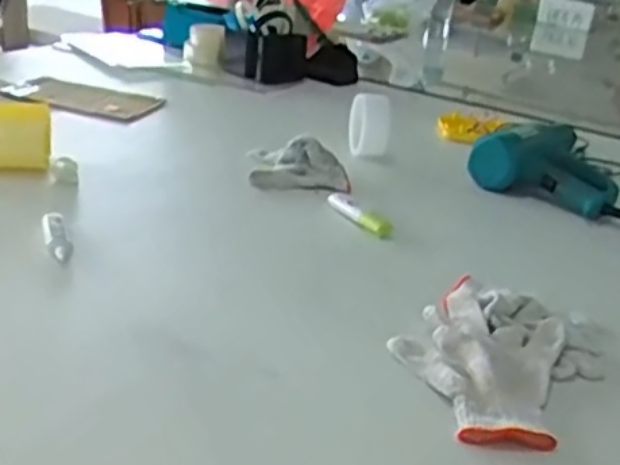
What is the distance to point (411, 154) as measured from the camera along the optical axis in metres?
1.16

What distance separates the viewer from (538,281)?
100.8cm

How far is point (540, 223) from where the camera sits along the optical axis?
39.24 inches

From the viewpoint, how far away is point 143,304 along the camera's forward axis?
728 mm

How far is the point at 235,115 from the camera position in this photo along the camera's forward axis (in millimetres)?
1421

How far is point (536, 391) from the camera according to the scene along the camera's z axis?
2.041 ft

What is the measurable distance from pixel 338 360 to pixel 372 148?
0.57 m

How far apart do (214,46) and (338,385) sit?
3.708 feet

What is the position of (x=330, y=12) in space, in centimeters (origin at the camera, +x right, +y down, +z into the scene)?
(5.1, -55.5, 202.1)

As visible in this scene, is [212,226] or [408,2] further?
[408,2]

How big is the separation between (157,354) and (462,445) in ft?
0.84

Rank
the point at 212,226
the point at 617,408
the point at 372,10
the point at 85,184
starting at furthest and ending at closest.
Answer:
the point at 372,10
the point at 85,184
the point at 212,226
the point at 617,408

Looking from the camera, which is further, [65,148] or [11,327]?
[65,148]

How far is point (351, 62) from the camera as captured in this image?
165.1 centimetres

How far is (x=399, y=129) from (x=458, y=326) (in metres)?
0.53

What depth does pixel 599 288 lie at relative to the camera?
0.93 m

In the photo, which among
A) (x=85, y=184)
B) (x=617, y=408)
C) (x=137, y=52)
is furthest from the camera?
(x=137, y=52)

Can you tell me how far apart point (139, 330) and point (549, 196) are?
63.5 cm

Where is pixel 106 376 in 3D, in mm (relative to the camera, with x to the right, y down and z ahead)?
(-159, 112, 623)

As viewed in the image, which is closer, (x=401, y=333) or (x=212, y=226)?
(x=401, y=333)

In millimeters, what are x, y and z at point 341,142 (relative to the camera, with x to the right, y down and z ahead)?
(50, -143, 1276)

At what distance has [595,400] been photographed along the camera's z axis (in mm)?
643

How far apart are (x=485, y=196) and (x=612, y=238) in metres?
0.18
